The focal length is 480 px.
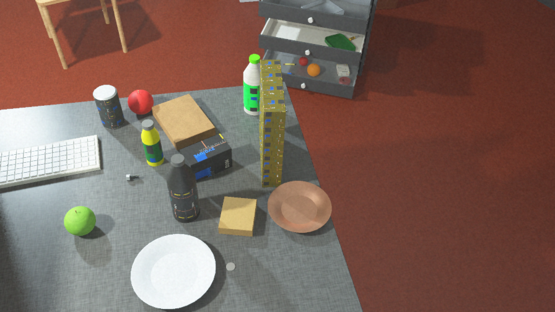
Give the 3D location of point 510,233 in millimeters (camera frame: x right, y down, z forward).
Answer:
(1101, 365, 2273)

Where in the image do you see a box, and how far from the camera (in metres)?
(208, 156), 1.278 metres

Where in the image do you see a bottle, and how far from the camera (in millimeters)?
(252, 86), 1422 millimeters

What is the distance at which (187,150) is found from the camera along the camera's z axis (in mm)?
1290

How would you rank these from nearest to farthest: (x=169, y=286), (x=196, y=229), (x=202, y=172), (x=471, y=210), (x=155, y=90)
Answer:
(x=169, y=286) → (x=196, y=229) → (x=202, y=172) → (x=471, y=210) → (x=155, y=90)

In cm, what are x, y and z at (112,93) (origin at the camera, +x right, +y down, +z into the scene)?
(-46.9, -17.7, 136.5)

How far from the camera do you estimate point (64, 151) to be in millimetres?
1349

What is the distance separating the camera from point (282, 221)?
122.5 centimetres

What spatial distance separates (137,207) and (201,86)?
1.754m

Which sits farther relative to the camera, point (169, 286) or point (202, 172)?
point (202, 172)

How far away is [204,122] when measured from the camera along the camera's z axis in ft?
4.691

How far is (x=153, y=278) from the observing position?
1.111 metres

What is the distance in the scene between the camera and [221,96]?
1562 millimetres

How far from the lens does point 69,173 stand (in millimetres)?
1306

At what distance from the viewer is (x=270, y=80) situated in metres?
1.187

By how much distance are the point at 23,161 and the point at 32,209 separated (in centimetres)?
16.3

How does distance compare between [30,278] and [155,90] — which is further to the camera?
[155,90]

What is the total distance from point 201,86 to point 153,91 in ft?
0.932

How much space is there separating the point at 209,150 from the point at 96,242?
36.4 cm
